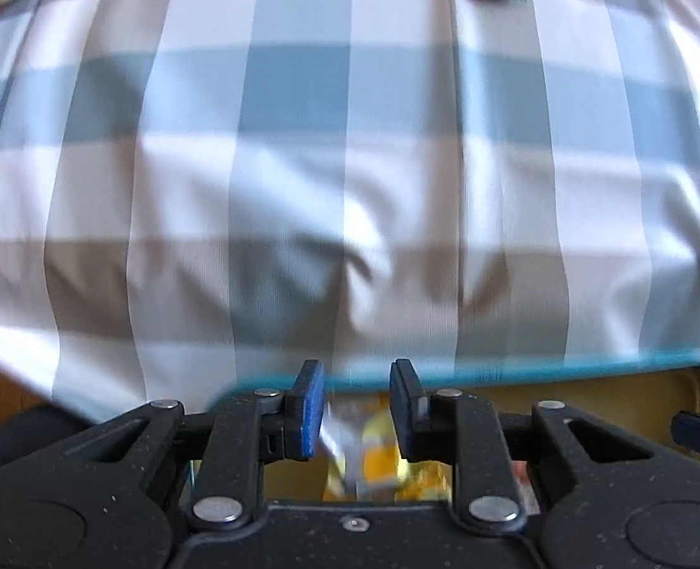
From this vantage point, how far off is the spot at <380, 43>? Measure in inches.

roughly 10.2in

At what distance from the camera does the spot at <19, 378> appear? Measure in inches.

roughly 8.9in

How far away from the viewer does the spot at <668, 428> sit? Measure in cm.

roughly 23.0cm

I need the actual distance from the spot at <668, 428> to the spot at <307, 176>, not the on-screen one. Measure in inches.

roughly 10.5in

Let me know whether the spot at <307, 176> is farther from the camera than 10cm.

yep

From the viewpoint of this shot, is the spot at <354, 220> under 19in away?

yep

